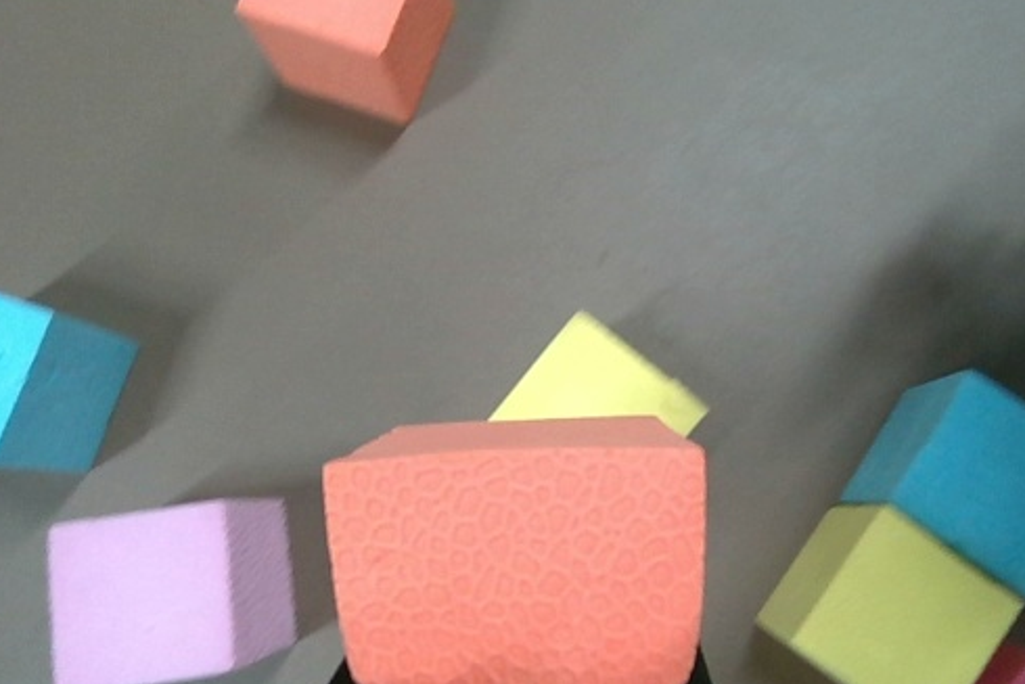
**If the orange block seen at (x=519, y=561) were pushed sideways until it fit snugly against the pink block seen at (x=170, y=593), which way would it travel in the photo, left or right?
A) left
B) right**
A

**Horizontally speaking, is the pink block seen at (x=170, y=593) between the orange block seen at (x=519, y=561) and the left edge of the image?
A) no
B) yes**
B

**Using clock directions with 12 straight ahead, is the yellow block seen at (x=877, y=603) nearer 9 o'clock or 3 o'clock for someone behind the camera facing the same way?
A) 9 o'clock
B) 3 o'clock**
B

**Would it be correct to say the orange block seen at (x=519, y=561) sits farther from the lens than the pink block seen at (x=170, y=593)?
A) no
B) yes**
A

**A crop window starts centred on the image; to bring it closer to the yellow block seen at (x=877, y=603), should it slide left or right?
A) right
B) left**
A

**A robot ignoring depth compares the image sizes of the yellow block seen at (x=877, y=603) and the orange block seen at (x=519, y=561). Would it underestimate or overestimate the true size of the yellow block seen at (x=877, y=603) relative to the orange block seen at (x=519, y=561)?
A) underestimate
B) overestimate**
A

